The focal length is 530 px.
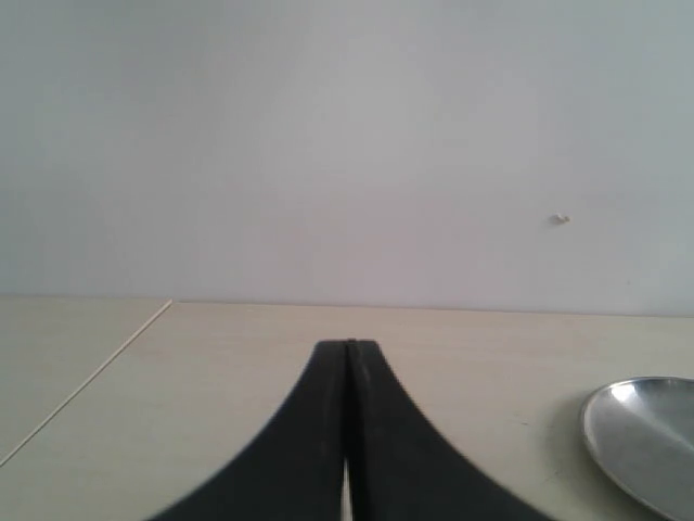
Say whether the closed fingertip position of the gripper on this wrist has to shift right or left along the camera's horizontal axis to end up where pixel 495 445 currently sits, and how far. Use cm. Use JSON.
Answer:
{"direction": "right", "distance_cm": 12.6}

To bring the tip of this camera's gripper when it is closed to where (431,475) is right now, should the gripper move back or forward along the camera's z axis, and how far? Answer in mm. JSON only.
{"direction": "back", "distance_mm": 51}

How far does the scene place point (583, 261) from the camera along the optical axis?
66.9 centimetres

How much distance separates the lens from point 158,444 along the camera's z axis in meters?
0.475

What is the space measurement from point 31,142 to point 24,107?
4.5cm

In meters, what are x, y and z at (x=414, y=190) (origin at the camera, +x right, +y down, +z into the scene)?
(0.087, -0.057, 0.663)

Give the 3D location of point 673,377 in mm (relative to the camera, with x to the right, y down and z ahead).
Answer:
(310, 133, 509)

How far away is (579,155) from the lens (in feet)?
2.043

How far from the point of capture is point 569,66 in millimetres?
588

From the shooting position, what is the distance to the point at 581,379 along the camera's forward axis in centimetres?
54.9

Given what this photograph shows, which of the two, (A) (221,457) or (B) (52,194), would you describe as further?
(B) (52,194)

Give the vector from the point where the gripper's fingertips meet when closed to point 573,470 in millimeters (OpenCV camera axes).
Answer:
(179, 154, 309)

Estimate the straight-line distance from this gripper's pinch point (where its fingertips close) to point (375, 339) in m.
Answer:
0.532

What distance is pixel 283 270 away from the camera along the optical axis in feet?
2.394

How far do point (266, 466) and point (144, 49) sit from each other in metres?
0.665

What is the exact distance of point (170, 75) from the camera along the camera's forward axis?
0.649 m

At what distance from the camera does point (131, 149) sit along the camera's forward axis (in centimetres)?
69.1

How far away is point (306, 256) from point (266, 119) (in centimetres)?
18.6

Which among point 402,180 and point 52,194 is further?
point 52,194

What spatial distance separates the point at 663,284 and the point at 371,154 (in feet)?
1.297

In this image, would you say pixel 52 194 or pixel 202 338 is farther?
pixel 52 194

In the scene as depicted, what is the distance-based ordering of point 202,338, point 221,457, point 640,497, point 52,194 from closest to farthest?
point 640,497
point 221,457
point 202,338
point 52,194

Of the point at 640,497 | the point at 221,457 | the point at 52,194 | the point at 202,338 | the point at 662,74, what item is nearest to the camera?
the point at 640,497

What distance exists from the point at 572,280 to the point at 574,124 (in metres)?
0.198

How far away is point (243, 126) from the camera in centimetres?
66.1

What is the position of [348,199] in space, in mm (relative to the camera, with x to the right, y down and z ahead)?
(5, -47, 678)

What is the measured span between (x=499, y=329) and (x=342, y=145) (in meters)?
0.296
